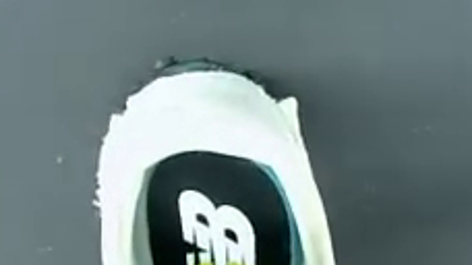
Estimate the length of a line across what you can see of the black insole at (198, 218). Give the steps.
True size ≈ 4.9 cm
Edge pixels: (146, 215), (293, 224)
Apparent size = sqrt((293 - 146)^2 + (224 - 215)^2) = 147 px
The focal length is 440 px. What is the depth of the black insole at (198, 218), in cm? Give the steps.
Depth = focal length * true size / apparent size = 440 * 4.9 / 147 = 14.7 cm
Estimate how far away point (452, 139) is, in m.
0.228
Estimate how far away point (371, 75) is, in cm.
22.6
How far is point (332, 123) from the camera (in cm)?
22.5
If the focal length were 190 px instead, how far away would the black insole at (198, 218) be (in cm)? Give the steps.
Depth = focal length * true size / apparent size = 190 * 4.9 / 147 = 6.3 cm
